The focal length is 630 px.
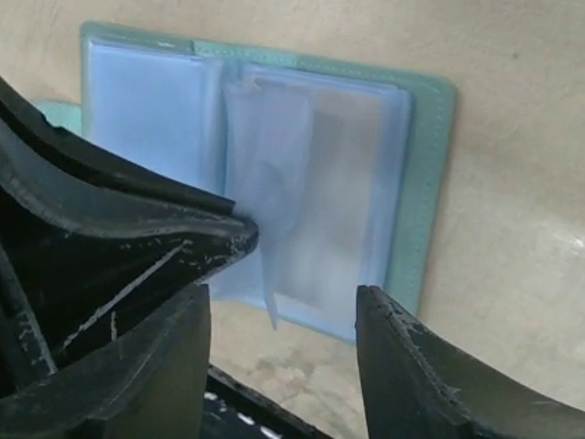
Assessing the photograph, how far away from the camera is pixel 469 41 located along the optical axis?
19.2 cm

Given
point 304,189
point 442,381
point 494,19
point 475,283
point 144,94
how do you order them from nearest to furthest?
point 442,381
point 494,19
point 475,283
point 304,189
point 144,94

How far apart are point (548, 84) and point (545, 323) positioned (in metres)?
0.078

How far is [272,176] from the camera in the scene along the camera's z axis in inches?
9.32

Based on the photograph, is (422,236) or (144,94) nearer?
(422,236)

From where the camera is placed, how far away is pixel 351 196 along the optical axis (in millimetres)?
229

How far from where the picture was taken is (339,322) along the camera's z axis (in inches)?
9.81

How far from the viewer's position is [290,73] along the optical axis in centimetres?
22.6

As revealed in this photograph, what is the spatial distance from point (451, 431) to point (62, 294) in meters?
0.127

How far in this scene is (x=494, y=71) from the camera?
19.1cm

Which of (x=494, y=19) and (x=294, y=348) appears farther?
(x=294, y=348)

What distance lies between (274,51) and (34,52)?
0.433ft

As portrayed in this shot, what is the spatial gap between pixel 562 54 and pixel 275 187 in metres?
0.109

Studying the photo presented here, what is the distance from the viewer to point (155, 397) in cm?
8.5

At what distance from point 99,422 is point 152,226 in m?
0.107

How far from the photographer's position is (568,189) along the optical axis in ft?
0.627

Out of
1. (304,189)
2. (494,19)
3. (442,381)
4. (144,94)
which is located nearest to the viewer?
(442,381)

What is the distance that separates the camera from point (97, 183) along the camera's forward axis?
172 mm

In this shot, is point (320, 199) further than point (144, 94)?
No

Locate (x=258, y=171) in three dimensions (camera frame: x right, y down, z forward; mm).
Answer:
(-13, -18, 238)

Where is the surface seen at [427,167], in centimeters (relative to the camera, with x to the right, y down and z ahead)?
(4.5, -1.8, 21.1)

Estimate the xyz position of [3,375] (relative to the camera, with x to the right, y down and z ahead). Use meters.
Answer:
(-0.066, 0.036, 0.144)

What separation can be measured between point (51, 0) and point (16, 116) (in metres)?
0.153
